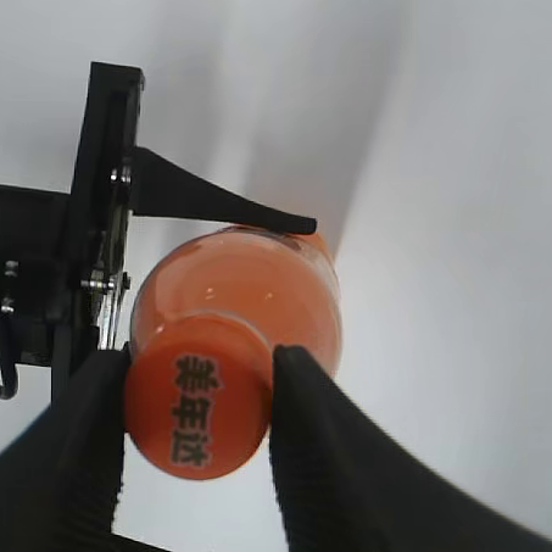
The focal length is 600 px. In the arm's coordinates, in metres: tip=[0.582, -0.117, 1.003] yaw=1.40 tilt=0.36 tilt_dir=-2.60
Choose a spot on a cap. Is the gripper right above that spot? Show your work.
Cap: at (194, 413)
Going straight down, the gripper lands at: (200, 395)
Error right in the picture ~ 0.000 m
Error up in the picture ~ -0.001 m
Picture right, in the arm's axes = (cos(yaw), sin(yaw)) = (cos(1.40), sin(1.40)) = (0.170, 0.985)
Picture up, in the arm's axes = (-sin(yaw), cos(yaw)) = (-0.985, 0.170)
Move = error right * picture right + error up * picture up = 0.000 * (0.170, 0.985) + (-0.001) * (-0.985, 0.170) = (0.001, 0.000) m
Target = tip + move = (0.582, -0.117) + (0.001, 0.000) = (0.583, -0.117) m
Distance to move = sqrt(0.001**2 + 0.000**2) = 0.001 m
Lined up (within 0.02 m)? 0.001 < 0.02, so yes
